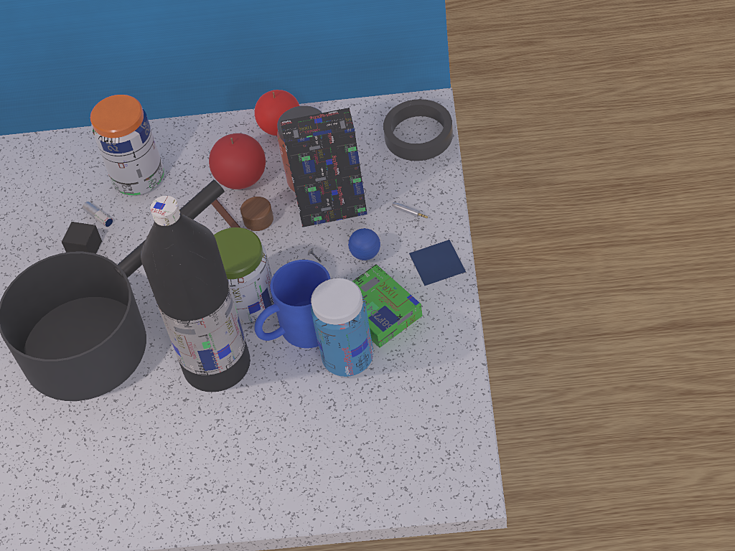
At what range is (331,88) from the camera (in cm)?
237.0

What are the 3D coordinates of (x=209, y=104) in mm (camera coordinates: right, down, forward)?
(-279, -303, 2386)

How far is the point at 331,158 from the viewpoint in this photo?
1748mm

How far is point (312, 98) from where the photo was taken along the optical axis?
2.387 meters

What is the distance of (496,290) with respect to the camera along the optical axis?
2737 mm

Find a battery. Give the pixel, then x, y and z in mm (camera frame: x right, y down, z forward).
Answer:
(97, 214), at (-376, -86, 1879)

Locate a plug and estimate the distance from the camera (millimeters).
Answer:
(408, 209), 1836 millimeters

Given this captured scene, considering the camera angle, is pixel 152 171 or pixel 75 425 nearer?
pixel 75 425

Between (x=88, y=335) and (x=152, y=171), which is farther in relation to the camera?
(x=152, y=171)

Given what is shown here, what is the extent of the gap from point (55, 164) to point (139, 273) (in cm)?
25.7

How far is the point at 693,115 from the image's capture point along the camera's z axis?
297.4cm

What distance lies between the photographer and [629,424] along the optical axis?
99.16 inches

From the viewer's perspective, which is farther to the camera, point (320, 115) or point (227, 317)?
point (320, 115)

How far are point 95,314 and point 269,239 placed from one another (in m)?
0.255

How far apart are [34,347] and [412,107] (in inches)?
24.72

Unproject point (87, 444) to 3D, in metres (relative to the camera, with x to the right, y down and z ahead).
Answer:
(-0.346, 0.209, 1.667)

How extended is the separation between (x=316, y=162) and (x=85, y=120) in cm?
79.5

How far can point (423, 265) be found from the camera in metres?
1.783

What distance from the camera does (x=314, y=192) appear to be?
179.4cm
